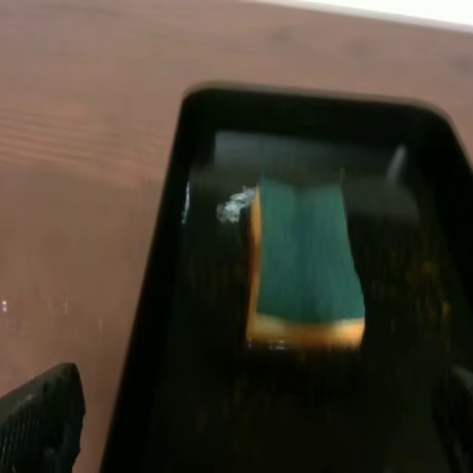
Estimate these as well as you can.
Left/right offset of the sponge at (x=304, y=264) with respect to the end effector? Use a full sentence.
Relative to the jaws, the side-to-side position of the sponge at (x=304, y=264) is 23 millimetres right.
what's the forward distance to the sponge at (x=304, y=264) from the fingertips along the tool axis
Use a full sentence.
Along the gripper's pointing direction, the sponge at (x=304, y=264) lies ahead of the fingertips by 117 millimetres.
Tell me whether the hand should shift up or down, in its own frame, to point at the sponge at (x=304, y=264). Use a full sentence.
In the tool frame, pointing straight at the sponge at (x=304, y=264) requires the gripper to move down.
